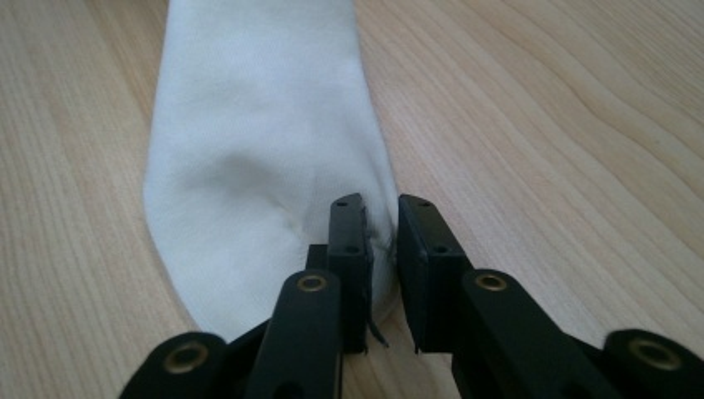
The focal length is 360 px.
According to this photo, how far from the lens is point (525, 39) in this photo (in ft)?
0.490

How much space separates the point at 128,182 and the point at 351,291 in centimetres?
9.0

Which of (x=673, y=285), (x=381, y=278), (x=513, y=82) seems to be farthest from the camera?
(x=513, y=82)

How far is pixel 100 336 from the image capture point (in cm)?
10.1

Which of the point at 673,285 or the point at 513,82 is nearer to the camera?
the point at 673,285

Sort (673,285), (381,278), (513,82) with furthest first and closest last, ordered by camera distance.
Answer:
(513,82), (673,285), (381,278)

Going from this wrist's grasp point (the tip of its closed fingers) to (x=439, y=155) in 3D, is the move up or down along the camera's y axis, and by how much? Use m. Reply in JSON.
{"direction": "up", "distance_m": 0.022}

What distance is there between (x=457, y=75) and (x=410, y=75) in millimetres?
18

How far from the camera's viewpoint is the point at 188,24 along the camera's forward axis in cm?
9.8

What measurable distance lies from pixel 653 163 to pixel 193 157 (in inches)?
6.12

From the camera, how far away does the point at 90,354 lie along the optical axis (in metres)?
0.099

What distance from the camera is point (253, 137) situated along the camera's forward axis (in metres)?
0.096

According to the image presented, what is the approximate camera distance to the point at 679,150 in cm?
13.3

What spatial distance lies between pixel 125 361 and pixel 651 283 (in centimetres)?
16.0

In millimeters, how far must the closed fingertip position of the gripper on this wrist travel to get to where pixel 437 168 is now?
30

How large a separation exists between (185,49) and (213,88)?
0.014 m

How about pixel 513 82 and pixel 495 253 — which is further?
pixel 513 82

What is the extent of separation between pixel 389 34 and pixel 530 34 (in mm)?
60

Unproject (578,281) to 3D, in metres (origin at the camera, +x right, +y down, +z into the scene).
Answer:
(0.072, 0.026, 0.113)

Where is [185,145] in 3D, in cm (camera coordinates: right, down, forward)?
(-4.3, -1.4, 9.3)

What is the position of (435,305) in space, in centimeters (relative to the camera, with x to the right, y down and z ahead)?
(1.7, 2.1, 7.2)

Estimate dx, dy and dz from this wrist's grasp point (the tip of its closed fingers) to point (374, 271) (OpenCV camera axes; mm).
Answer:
(-3, 12, -22)

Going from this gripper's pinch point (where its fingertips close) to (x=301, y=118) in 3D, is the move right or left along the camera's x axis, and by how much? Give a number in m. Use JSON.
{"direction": "left", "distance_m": 0.023}

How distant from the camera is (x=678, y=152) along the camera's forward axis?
0.435 ft

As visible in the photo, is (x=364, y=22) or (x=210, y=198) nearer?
(x=210, y=198)

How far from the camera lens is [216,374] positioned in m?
0.051

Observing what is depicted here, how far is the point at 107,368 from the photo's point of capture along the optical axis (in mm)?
98
